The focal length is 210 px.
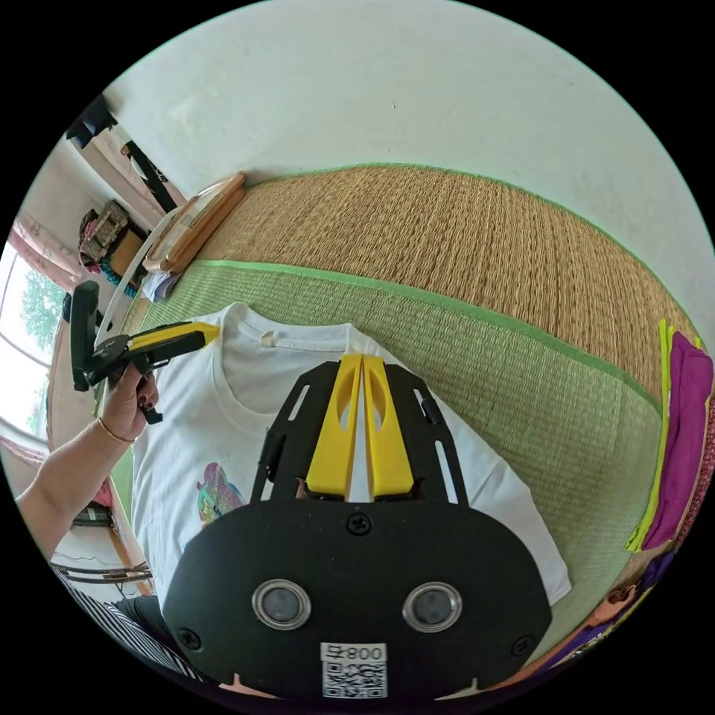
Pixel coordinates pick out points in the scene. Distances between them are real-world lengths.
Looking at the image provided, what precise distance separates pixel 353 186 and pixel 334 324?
11.11 inches

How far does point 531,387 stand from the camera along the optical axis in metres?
0.152

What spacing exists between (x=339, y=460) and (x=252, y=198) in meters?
0.623

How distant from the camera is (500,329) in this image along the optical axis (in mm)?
174

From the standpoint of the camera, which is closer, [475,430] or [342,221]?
[475,430]

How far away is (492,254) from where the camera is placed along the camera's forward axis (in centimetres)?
19.6

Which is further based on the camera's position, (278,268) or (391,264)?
(278,268)

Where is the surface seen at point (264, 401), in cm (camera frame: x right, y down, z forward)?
(-10.5, 4.1, 21.3)

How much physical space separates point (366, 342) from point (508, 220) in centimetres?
26.2

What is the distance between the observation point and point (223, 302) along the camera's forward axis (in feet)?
0.931

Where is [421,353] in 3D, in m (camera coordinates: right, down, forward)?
(0.056, -0.009, 0.188)

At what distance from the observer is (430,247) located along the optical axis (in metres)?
0.219

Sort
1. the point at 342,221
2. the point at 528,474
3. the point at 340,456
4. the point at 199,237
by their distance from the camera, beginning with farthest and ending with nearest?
the point at 199,237
the point at 342,221
the point at 528,474
the point at 340,456

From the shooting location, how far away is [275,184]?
389 mm

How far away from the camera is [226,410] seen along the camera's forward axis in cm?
22.3

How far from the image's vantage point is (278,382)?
214 millimetres

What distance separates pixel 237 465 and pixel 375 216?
0.369 metres

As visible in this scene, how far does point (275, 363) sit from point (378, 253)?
0.177 meters

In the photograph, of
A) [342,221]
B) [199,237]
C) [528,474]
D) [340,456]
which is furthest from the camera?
[199,237]

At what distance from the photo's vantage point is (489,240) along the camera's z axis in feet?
0.661

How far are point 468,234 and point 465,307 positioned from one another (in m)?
0.111

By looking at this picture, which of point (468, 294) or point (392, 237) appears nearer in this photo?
point (468, 294)

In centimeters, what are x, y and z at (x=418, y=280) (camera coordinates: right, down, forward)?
(6.2, -9.0, 21.1)
